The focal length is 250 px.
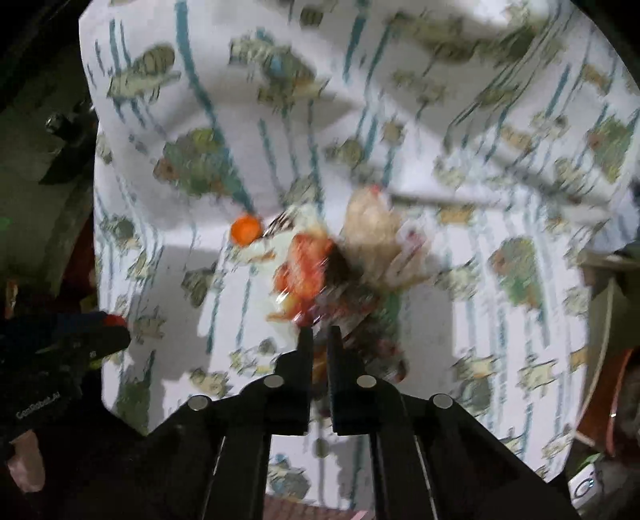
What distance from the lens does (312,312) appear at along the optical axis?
0.579 feet

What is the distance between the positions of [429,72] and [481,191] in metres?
0.12

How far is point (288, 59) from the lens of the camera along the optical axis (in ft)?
0.31

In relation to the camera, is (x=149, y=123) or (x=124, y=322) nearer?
(x=149, y=123)

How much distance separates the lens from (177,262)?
9.23 inches

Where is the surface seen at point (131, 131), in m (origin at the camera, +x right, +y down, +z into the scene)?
(-0.124, -0.091, 0.107)

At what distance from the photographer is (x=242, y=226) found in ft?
0.73

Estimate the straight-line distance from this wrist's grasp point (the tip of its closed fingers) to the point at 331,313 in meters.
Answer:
0.05

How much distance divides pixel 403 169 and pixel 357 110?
6.4 cm

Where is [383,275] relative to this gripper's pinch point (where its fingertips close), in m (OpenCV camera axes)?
(0.041, -0.033, 0.030)

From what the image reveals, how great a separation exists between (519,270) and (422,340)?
12.2 cm

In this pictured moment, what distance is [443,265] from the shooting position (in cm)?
19.2

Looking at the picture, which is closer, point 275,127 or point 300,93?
point 300,93

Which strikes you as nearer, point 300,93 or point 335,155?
point 300,93

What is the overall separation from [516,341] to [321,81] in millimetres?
242

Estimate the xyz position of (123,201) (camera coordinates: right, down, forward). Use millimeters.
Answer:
(-221, -77, 202)

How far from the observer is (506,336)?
158 millimetres

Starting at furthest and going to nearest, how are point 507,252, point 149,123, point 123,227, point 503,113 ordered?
point 123,227 > point 507,252 > point 503,113 > point 149,123

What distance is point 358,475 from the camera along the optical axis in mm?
137

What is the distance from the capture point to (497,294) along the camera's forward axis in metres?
0.17

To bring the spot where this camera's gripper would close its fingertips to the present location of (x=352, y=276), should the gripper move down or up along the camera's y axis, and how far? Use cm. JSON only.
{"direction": "up", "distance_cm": 3.1}

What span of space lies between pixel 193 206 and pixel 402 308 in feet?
0.68

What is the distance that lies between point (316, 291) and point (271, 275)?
5.5cm

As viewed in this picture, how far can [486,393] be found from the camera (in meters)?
0.14

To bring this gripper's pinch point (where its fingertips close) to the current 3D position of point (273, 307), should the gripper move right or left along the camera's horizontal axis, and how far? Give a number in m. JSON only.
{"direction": "left", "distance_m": 0.040}

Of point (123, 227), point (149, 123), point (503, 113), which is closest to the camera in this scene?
point (149, 123)

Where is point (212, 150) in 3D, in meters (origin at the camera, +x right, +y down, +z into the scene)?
(-0.075, -0.083, 0.145)
